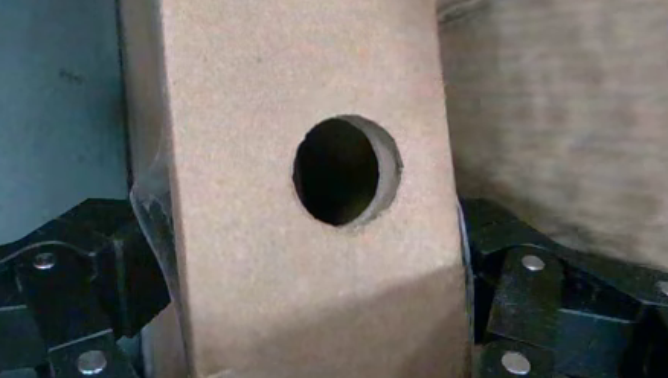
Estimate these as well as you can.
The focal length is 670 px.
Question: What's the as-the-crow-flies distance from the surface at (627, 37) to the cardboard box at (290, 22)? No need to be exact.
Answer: 0.06 meters

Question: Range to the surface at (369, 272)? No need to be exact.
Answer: 0.12 meters

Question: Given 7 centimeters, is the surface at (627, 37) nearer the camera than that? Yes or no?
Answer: No

